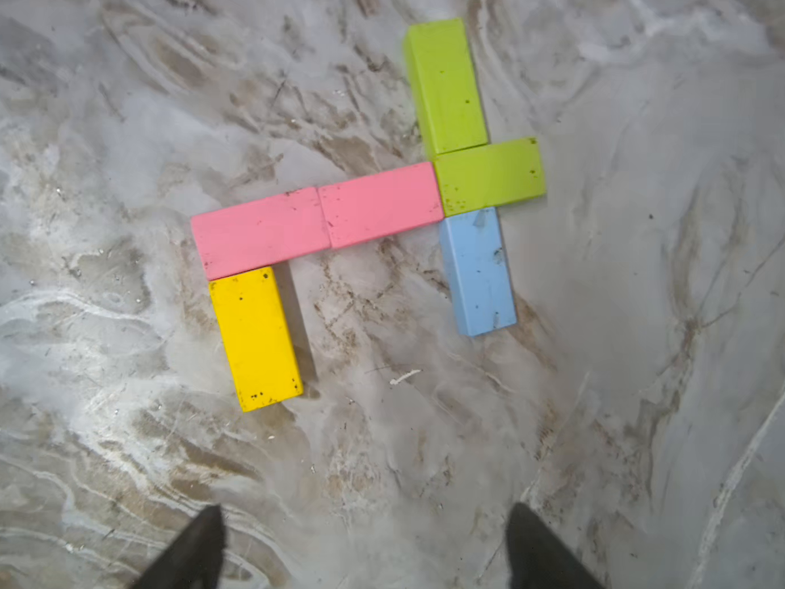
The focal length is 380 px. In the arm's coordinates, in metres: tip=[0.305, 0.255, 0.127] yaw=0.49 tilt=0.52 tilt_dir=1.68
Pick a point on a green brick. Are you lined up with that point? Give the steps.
Green brick: at (437, 47)
Spot straight below the gripper: (325, 412)
Gap right in the picture ≈ 0.052 m
Gap up in the picture ≈ 0.175 m
Picture right, in the arm's axes = (cos(yaw), sin(yaw)) = (cos(0.49), sin(0.49)) = (0.882, 0.471)
Picture up, in the arm's axes = (-sin(yaw), cos(yaw)) = (-0.471, 0.882)
Move = gap right × picture right + gap up × picture up = 0.052 × (0.882, 0.471) + 0.175 × (-0.471, 0.882) = (-0.037, 0.179) m
Goal = tip + move = (0.305, 0.255) + (-0.037, 0.179) = (0.268, 0.434) m
Length of the move = √((-0.037)² + 0.179²) = 0.183 m
Lined up (within 0.02 m)? 0.183 ≥ 0.02, so no
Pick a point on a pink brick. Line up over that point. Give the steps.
Pink brick: at (263, 232)
Spot straight below the gripper: (325, 412)
Gap right in the picture ≈ -0.032 m
Gap up in the picture ≈ 0.085 m
Picture right, in the arm's axes = (cos(yaw), sin(yaw)) = (cos(0.49), sin(0.49)) = (0.882, 0.471)
Picture up, in the arm's axes = (-sin(yaw), cos(yaw)) = (-0.471, 0.882)
Move = gap right × picture right + gap up × picture up = -0.032 × (0.882, 0.471) + 0.085 × (-0.471, 0.882) = (-0.068, 0.060) m
Goal = tip + move = (0.305, 0.255) + (-0.068, 0.060) = (0.237, 0.315) m
Length of the move = √((-0.068)² + 0.060²) = 0.091 m
Already lined up (within 0.02 m)? 0.091 ≥ 0.02, so no
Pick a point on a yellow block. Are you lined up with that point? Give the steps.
Yellow block: at (247, 305)
Spot straight below the gripper: (325, 412)
Gap right in the picture ≈ -0.039 m
Gap up in the picture ≈ 0.052 m
Picture right, in the arm's axes = (cos(yaw), sin(yaw)) = (cos(0.49), sin(0.49)) = (0.882, 0.471)
Picture up, in the arm's axes = (-sin(yaw), cos(yaw)) = (-0.471, 0.882)
Move = gap right × picture right + gap up × picture up = -0.039 × (0.882, 0.471) + 0.052 × (-0.471, 0.882) = (-0.059, 0.027) m
Goal = tip + move = (0.305, 0.255) + (-0.059, 0.027) = (0.246, 0.282) m
Length of the move = √((-0.059)² + 0.027²) = 0.065 m
Lined up (within 0.02 m)? 0.065 ≥ 0.02, so no
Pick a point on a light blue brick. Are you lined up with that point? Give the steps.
Light blue brick: at (474, 263)
Spot straight below the gripper: (325, 412)
Gap right in the picture ≈ 0.076 m
Gap up in the picture ≈ 0.075 m
Picture right, in the arm's axes = (cos(yaw), sin(yaw)) = (cos(0.49), sin(0.49)) = (0.882, 0.471)
Picture up, in the arm's axes = (-sin(yaw), cos(yaw)) = (-0.471, 0.882)
Move = gap right × picture right + gap up × picture up = 0.076 × (0.882, 0.471) + 0.075 × (-0.471, 0.882) = (0.032, 0.102) m
Goal = tip + move = (0.305, 0.255) + (0.032, 0.102) = (0.337, 0.357) m
Length of the move = √(0.032² + 0.102²) = 0.107 m
Lined up (within 0.02 m)? 0.107 ≥ 0.02, so no
